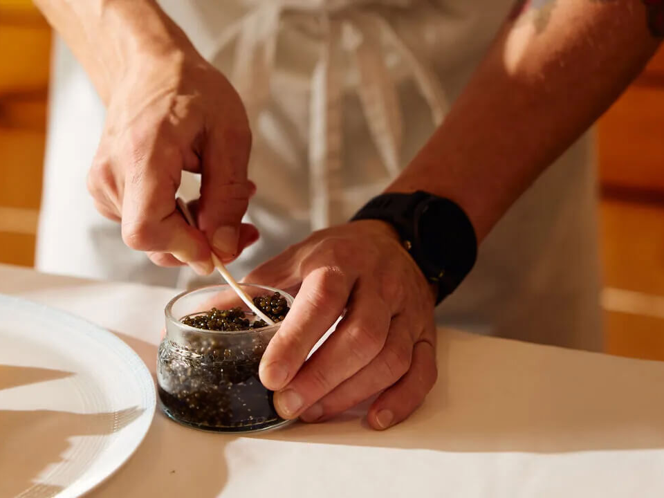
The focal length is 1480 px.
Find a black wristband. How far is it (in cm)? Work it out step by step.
Location: (429, 235)
Edges: (382, 194), (469, 271)
Apparent span = √((469 - 382)² + (271 - 194)²) = 116 px
Real span ≈ 7.1 cm
Distance = focal length · real span / apparent span = 1480 · 7.1 / 116 = 90.6 cm
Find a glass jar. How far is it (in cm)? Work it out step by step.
Location: (215, 365)
Edges: (205, 287), (225, 431)
Apparent span = √((225 - 205)² + (431 - 287)²) = 145 px
Real span ≈ 7.6 cm
Distance = focal length · real span / apparent span = 1480 · 7.6 / 145 = 77.6 cm
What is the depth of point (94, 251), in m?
1.14
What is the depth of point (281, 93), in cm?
107.1
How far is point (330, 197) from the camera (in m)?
1.07
